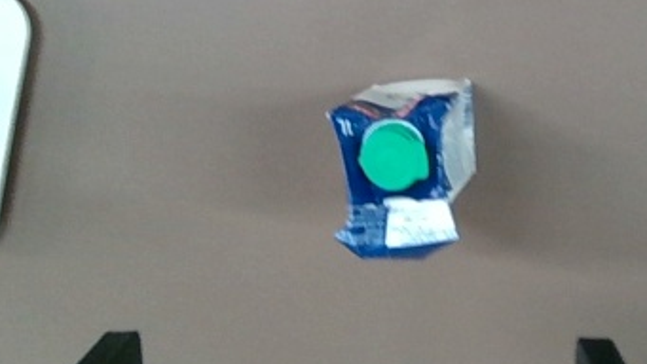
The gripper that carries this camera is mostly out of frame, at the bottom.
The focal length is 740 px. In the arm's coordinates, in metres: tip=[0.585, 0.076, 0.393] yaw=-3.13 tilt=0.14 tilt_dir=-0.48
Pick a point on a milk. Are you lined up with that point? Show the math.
Milk: pixel (399, 167)
Going straight down, the gripper lands at: (437, 188)
Offset right in the image ≈ -0.018 m
Offset up in the image ≈ 0.011 m
Image right, in the arm's axes = (cos(yaw), sin(yaw)) = (cos(-3.13), sin(-3.13)) = (-1.000, -0.012)
Image up, in the arm's axes = (-sin(yaw), cos(yaw)) = (0.012, -1.000)
Move = offset right × image right + offset up × image up = -0.018 × (-1.000, -0.012) + 0.011 × (0.012, -1.000) = (0.018, -0.011) m
Goal = tip + move = (0.585, 0.076) + (0.018, -0.011) = (0.603, 0.065) m
Length of the move = √(0.018² + (-0.011)²) = 0.021 m
Lined up (within 0.02 m)? 0.021 ≥ 0.02, so no
